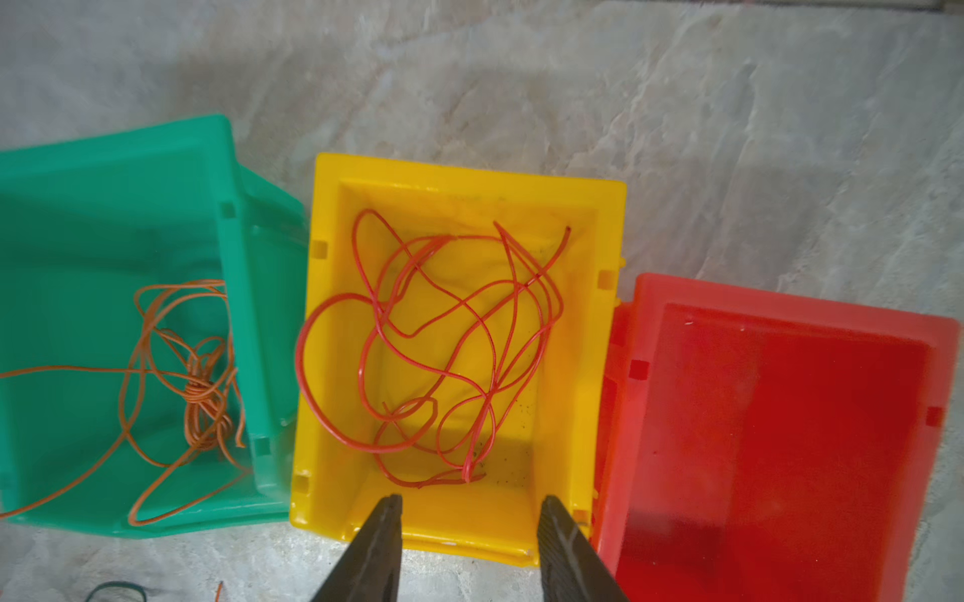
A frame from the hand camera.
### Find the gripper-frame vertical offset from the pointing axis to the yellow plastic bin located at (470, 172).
up 77 mm

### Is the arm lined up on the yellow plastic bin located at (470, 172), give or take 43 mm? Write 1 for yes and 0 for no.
0

